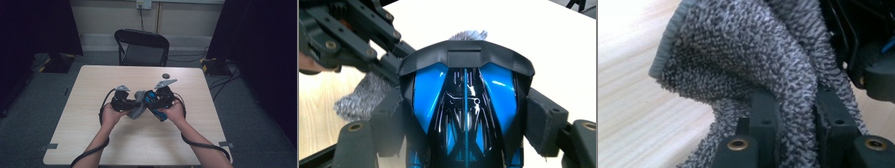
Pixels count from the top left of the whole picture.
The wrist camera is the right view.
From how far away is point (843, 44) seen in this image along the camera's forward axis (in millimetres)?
90

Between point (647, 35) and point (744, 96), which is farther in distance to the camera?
point (647, 35)

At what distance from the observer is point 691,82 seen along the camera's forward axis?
0.360 feet

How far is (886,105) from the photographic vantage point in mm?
266

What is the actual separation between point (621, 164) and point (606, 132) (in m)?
0.027

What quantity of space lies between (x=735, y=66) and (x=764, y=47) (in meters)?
0.016

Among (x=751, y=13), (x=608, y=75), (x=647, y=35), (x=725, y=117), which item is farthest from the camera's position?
(x=647, y=35)

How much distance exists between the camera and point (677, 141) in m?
0.195

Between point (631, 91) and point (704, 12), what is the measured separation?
147 millimetres

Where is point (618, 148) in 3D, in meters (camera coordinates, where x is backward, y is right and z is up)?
(-0.183, -0.089, -0.045)

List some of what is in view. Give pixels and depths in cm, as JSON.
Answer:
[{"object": "grey towel", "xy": [754, 54], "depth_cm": 8.7}]

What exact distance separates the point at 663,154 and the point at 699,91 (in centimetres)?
9.7

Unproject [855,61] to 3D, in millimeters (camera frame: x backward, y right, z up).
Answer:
(-97, 43, 9)

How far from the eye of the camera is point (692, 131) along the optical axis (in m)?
0.202

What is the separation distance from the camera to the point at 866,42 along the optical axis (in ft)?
0.313

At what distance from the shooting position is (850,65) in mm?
101

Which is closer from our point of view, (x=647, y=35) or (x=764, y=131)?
(x=764, y=131)

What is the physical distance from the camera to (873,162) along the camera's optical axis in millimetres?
59
